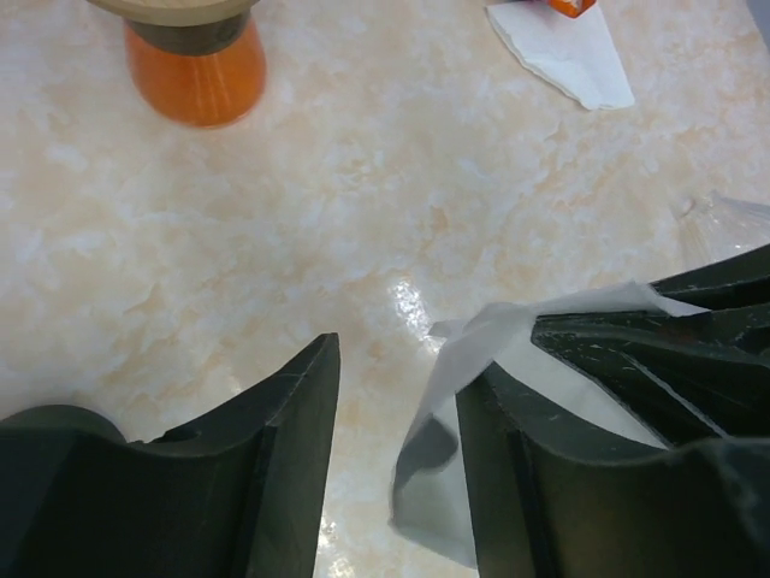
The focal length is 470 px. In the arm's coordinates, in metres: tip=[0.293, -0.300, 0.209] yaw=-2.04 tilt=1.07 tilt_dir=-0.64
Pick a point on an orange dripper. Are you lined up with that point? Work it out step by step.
Orange dripper: at (195, 66)
Where the gripper would land, going straight down: (321, 362)
Error right in the image: about -0.085 m
Error up in the image: about 0.167 m
Image right, in the arm's axes = (cos(yaw), sin(yaw)) = (cos(-2.04), sin(-2.04)) = (-0.452, -0.892)
Image up, in the arm's axes = (-sin(yaw), cos(yaw)) = (0.892, -0.452)
Move = error right * image right + error up * image up = -0.085 * (-0.452, -0.892) + 0.167 * (0.892, -0.452) = (0.187, 0.000) m
Target = tip + move = (0.293, -0.300) + (0.187, 0.000) = (0.480, -0.300) m
Distance to move = sqrt(0.187^2 + 0.000^2) = 0.187 m
Lined up (within 0.02 m)? 0.187 >= 0.02, so no
